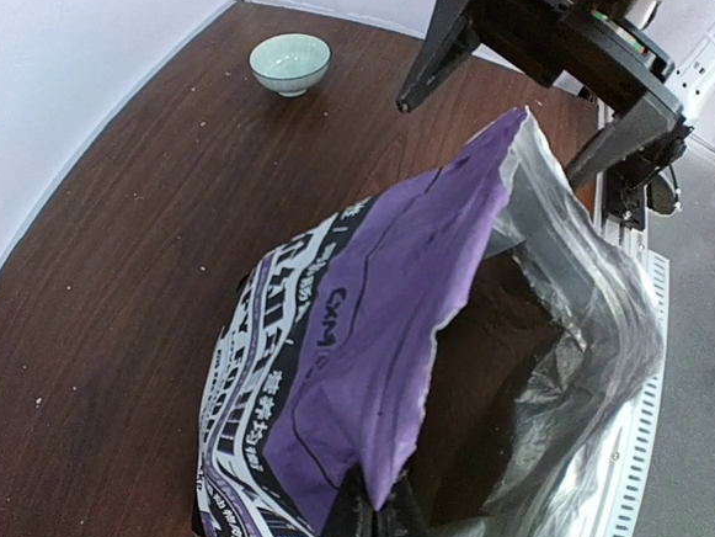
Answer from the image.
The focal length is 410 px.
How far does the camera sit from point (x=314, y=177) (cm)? Around 48.8 cm.
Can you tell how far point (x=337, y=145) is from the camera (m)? Around 0.513 m.
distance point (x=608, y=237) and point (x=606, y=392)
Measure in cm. Around 42.3 cm.
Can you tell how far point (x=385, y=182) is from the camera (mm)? Around 488 mm.
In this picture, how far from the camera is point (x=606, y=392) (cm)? Around 12.9 cm.
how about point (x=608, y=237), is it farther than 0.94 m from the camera No.
